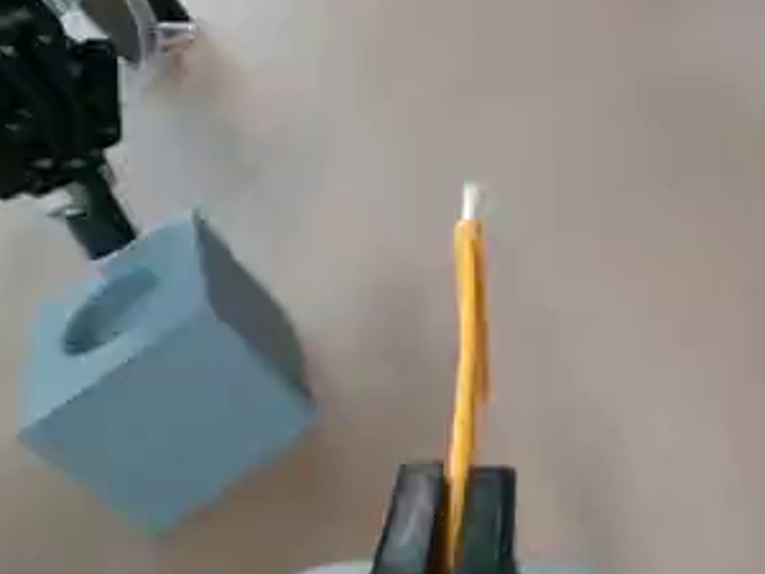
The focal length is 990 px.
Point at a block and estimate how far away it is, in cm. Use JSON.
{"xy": [167, 368], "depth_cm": 38.0}
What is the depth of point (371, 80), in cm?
68.7
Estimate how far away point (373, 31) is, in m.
0.761
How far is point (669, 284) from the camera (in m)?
0.385
